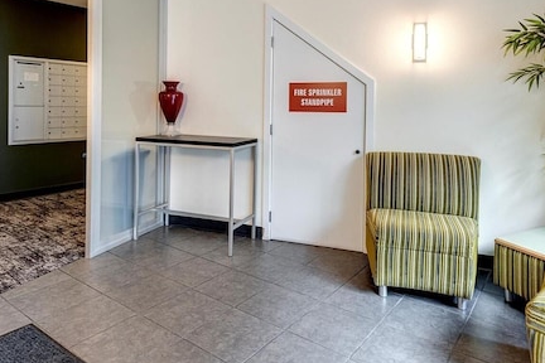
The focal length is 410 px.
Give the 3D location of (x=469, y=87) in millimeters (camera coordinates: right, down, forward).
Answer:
(1522, -726, 3012)

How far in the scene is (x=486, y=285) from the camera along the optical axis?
2.94 m

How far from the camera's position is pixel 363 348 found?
218 cm

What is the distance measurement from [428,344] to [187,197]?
2.77 metres

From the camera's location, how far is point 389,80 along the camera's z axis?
10.7ft

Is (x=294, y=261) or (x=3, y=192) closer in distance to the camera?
(x=294, y=261)

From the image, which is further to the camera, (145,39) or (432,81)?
(145,39)

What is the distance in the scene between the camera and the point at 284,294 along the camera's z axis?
2.80m

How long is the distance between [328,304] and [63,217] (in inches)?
130

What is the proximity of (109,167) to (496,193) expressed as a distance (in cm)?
318

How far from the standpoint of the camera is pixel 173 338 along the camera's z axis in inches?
89.9

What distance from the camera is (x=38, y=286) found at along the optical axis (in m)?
2.92

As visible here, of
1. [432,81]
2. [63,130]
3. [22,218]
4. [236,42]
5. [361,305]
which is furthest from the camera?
[63,130]

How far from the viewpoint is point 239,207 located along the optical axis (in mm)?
4016

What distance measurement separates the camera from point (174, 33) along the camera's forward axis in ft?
13.3

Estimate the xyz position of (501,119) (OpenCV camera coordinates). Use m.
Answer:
(1.72, -0.47, 2.95)

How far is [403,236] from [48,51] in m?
5.07

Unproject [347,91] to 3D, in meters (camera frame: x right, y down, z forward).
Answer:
(0.65, -0.78, 3.42)

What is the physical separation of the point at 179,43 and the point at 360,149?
2.11 m

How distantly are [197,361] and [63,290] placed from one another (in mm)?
1298

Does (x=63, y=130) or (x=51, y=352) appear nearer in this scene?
(x=51, y=352)

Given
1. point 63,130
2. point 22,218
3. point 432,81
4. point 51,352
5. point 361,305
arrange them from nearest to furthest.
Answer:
1. point 51,352
2. point 361,305
3. point 432,81
4. point 22,218
5. point 63,130

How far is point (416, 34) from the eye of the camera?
3088 millimetres
